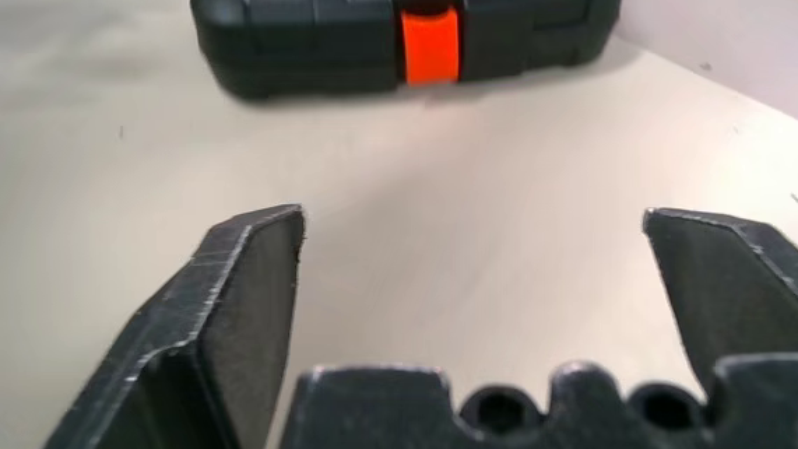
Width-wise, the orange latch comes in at 3 centimeters.
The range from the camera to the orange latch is 27 centimeters.
